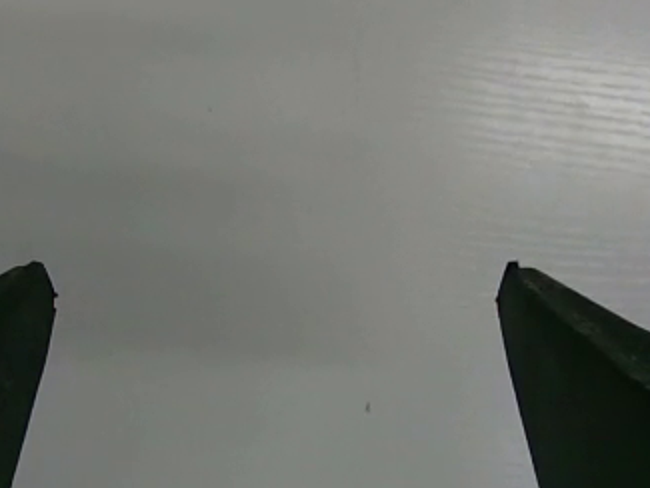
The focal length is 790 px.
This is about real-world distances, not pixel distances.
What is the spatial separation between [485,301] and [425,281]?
2.4cm

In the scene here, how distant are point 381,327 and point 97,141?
133 millimetres

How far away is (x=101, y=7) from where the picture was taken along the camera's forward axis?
0.29 meters

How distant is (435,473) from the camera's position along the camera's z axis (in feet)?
1.05

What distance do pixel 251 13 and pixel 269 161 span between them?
0.187 feet

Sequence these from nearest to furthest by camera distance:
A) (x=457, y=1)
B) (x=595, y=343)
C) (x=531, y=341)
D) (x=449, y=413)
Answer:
1. (x=595, y=343)
2. (x=531, y=341)
3. (x=457, y=1)
4. (x=449, y=413)

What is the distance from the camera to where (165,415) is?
1.055ft

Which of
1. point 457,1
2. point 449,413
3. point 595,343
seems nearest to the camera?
point 595,343

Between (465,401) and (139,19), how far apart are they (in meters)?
0.20

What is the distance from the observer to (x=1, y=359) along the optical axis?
12.6 centimetres

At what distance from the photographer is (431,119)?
0.974 feet

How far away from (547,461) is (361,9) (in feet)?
0.68

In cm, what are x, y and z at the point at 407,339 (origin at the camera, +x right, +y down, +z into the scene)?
(3.2, 3.7, 31.2)

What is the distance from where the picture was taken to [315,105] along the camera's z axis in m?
0.30

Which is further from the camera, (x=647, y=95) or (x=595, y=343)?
(x=647, y=95)

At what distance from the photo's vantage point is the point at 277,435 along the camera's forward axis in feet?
1.05

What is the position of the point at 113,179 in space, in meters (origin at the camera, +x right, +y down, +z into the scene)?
(-0.084, -0.026, 0.306)

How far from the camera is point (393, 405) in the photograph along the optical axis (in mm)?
317

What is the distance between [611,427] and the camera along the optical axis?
0.10 meters

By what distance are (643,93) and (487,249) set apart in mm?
82

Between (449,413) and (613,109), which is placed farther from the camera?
(449,413)

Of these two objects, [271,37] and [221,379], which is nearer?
[271,37]

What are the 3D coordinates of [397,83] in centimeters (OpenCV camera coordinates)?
(2.7, -6.1, 29.5)
